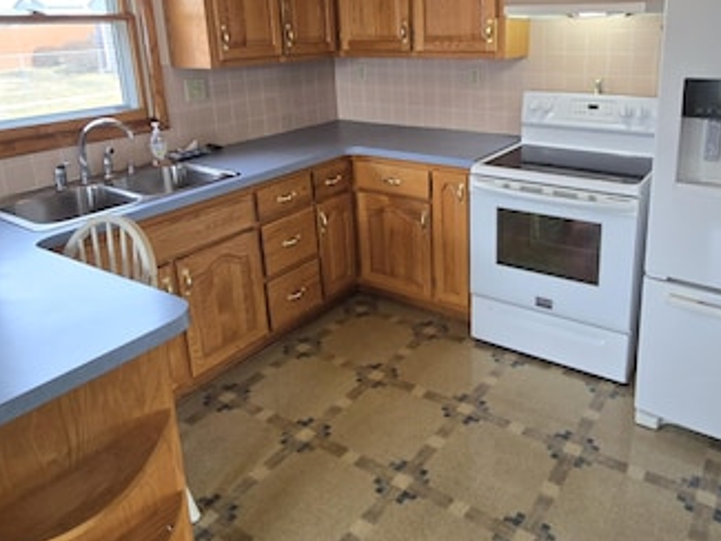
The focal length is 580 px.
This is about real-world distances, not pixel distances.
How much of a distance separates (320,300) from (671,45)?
2.06m

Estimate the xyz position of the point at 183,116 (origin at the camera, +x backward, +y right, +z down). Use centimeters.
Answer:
(-291, -85, -78)

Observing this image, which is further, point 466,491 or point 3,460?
point 466,491

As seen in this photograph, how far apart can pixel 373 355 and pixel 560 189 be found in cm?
117

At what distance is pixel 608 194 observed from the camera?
84.6 inches

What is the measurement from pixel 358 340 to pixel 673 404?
144 cm

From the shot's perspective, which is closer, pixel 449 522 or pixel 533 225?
pixel 449 522

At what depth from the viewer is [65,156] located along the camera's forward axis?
100 inches

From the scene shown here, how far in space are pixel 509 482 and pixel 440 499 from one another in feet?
0.80

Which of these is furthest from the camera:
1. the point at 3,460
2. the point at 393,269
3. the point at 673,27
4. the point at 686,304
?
the point at 393,269

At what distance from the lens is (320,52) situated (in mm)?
3128

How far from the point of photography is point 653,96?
2.44 m

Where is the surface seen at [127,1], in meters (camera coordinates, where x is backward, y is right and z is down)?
(-2.63, -1.04, -1.24)

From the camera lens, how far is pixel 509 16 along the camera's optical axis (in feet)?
8.18

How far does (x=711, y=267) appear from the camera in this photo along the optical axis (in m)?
1.87

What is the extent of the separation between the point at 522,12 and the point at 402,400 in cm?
172

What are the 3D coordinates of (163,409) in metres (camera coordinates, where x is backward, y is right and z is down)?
(-1.55, -0.45, 0.31)

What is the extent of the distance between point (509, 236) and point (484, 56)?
2.99 ft

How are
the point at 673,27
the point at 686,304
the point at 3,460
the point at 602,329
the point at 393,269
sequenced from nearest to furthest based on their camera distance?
the point at 3,460 → the point at 673,27 → the point at 686,304 → the point at 602,329 → the point at 393,269

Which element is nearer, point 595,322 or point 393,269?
point 595,322

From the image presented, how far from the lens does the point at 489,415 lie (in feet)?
7.83

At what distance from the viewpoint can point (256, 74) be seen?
3159mm

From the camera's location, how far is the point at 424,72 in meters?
3.20
